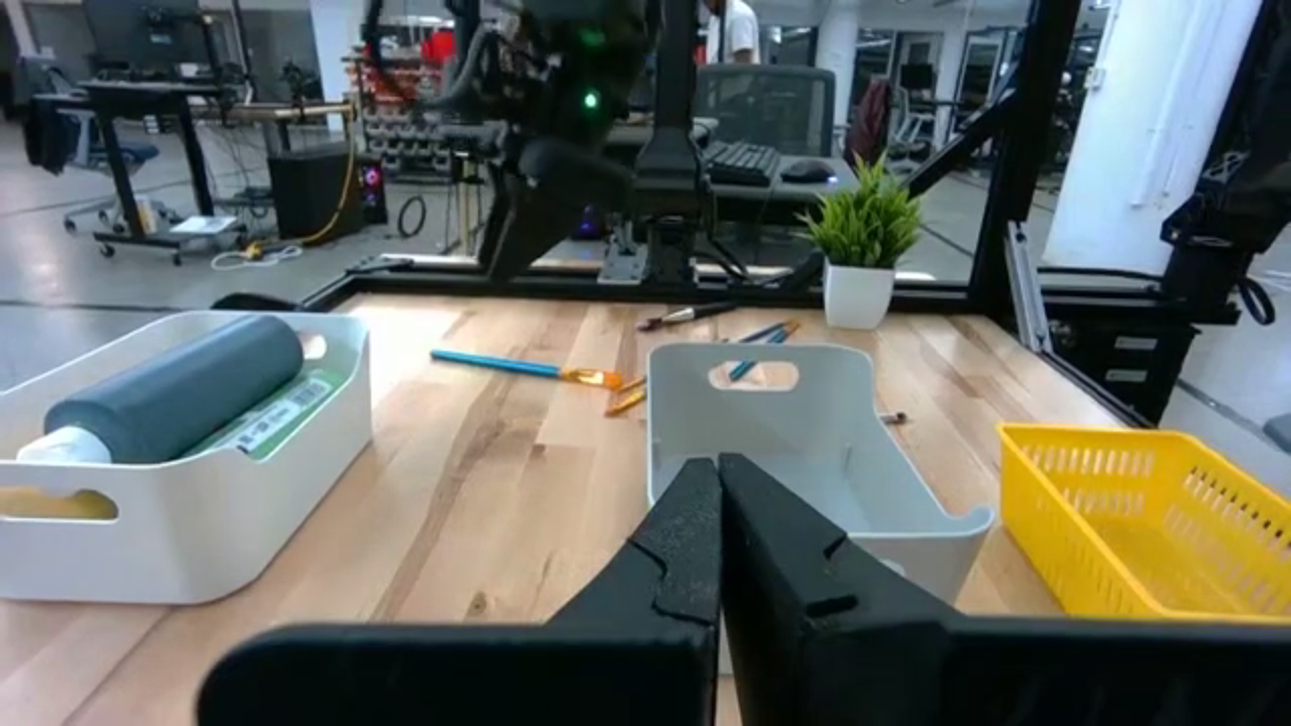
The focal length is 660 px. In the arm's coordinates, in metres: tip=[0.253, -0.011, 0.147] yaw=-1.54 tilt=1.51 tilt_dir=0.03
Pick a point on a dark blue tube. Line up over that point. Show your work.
Dark blue tube: at (182, 388)
Going straight down, the gripper lands: below the image
Error right in the image ~ -0.258 m
Error up in the image ~ 0.218 m
Image right, in the arm's axes = (cos(yaw), sin(yaw)) = (cos(-1.54), sin(-1.54)) = (0.031, -1.000)
Image up, in the arm's axes = (-sin(yaw), cos(yaw)) = (1.000, 0.031)
Move = error right * image right + error up * image up = -0.258 * (0.031, -1.000) + 0.218 * (1.000, 0.031) = (0.210, 0.265) m
New position = tip + move = (0.253, -0.011) + (0.210, 0.265) = (0.463, 0.254) m
Distance to move = sqrt(0.210**2 + 0.265**2) = 0.338 m
Already lined up (within 0.02 m)? 0.338 >= 0.02, so no
